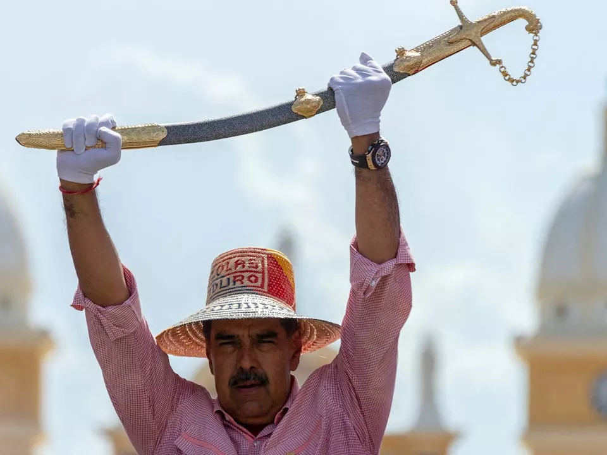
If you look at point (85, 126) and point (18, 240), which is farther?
point (18, 240)

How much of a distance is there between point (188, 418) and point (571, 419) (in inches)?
1902

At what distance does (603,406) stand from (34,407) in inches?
421

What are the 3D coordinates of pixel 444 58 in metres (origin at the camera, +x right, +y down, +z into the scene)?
(0.45, -0.54, 9.83)

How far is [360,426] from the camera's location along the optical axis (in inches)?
386

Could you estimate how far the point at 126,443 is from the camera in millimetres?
54308

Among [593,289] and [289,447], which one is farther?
[593,289]

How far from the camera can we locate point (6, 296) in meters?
59.6

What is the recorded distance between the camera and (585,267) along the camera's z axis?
5892 cm

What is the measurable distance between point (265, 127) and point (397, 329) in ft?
2.51

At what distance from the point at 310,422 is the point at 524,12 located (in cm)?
147

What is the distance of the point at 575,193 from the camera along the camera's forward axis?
191ft

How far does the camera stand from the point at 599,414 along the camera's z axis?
5792cm

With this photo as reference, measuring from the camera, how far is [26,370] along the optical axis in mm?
58780

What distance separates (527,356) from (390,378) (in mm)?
48888

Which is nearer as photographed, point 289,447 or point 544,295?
point 289,447

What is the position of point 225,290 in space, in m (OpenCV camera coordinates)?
(-0.25, 0.20, 10.00)

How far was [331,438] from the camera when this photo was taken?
9.78 metres

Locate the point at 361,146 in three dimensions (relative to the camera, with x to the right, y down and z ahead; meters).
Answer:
(0.18, -0.25, 9.54)

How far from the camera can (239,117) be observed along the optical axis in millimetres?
9545

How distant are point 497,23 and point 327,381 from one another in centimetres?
127
